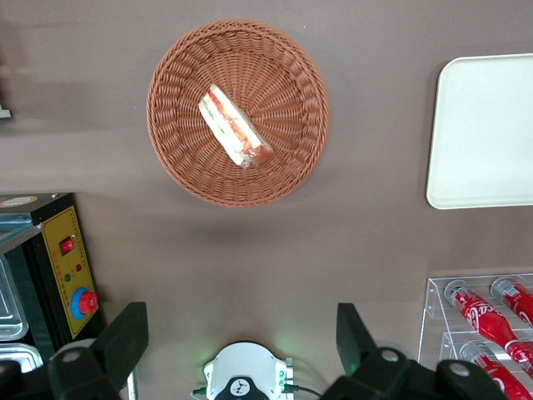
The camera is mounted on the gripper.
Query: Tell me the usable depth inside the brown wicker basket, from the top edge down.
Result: roughly 2 inches
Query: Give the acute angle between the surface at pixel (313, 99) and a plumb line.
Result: roughly 26 degrees
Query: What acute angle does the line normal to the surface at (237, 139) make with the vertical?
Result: roughly 40 degrees
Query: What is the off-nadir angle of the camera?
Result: roughly 18 degrees
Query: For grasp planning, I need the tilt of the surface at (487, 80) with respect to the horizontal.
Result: roughly 1 degree
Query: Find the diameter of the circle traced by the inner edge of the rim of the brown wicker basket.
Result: roughly 11 inches
